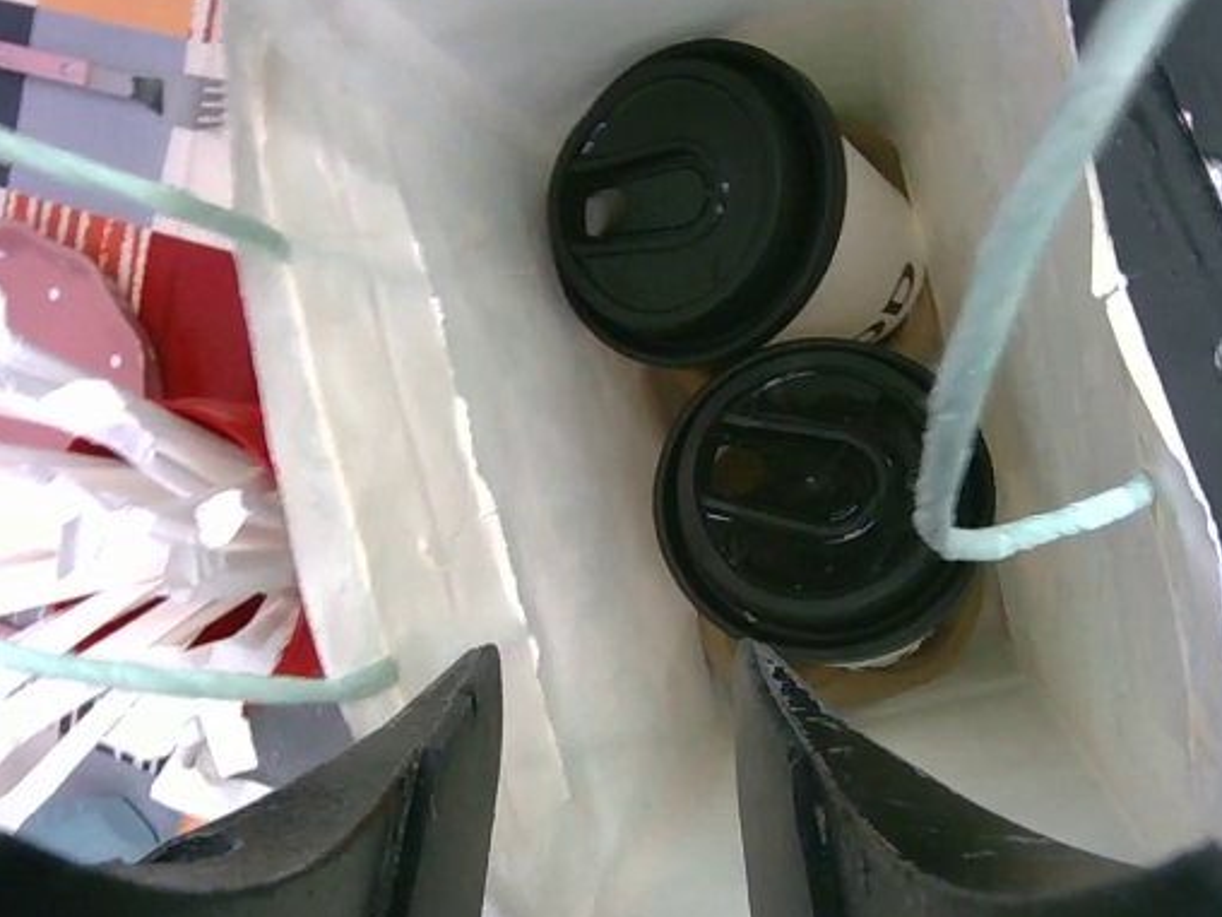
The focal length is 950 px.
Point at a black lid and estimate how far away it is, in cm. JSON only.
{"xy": [706, 160], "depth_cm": 24.5}
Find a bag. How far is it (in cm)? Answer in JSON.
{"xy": [465, 446], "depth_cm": 19.3}
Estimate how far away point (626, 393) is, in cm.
30.3
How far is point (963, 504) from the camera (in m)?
0.234
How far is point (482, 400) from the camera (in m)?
0.205
